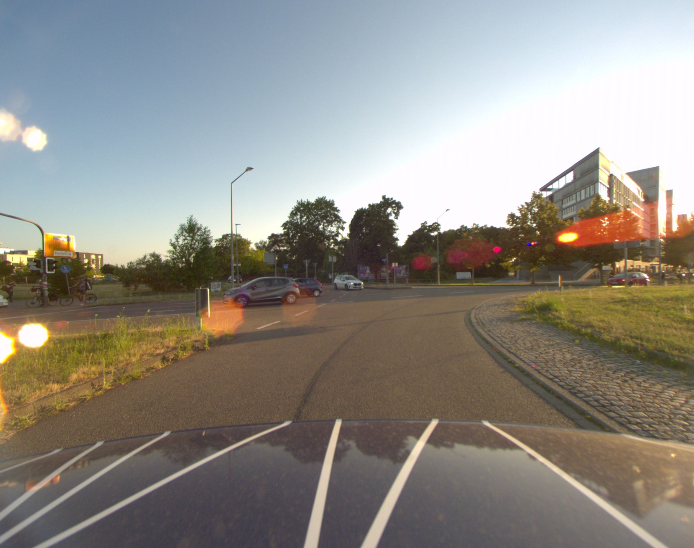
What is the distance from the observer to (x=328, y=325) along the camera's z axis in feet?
30.4

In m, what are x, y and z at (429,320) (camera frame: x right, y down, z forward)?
(2.77, 1.58, 9.69)

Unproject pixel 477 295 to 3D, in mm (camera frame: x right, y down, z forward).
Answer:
(8556, 1465, 19094)

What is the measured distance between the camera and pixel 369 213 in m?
54.8

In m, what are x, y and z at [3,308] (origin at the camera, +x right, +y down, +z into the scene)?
(-18.85, 1.87, 15.05)

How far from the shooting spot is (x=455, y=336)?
23.9ft

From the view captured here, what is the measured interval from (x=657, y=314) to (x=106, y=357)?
1363 cm

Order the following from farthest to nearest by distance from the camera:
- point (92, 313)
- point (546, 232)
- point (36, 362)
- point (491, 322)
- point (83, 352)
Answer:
point (546, 232) > point (92, 313) > point (491, 322) > point (83, 352) > point (36, 362)

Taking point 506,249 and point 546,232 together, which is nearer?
point 546,232

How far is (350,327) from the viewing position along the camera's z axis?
885 cm

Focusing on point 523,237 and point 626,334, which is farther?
point 523,237

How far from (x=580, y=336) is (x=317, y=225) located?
63.3 metres

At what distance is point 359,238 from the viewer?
53.4m

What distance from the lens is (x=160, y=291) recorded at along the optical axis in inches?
1078

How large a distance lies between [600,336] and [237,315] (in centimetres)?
1188

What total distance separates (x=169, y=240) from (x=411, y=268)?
44.6 meters

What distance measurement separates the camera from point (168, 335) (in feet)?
22.1

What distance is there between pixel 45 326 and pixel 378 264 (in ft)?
147

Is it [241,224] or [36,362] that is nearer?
[36,362]

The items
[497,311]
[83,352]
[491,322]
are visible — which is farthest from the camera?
[497,311]

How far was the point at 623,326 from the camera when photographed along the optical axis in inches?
274

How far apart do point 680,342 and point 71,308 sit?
26.6 m

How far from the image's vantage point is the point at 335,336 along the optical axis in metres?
7.58
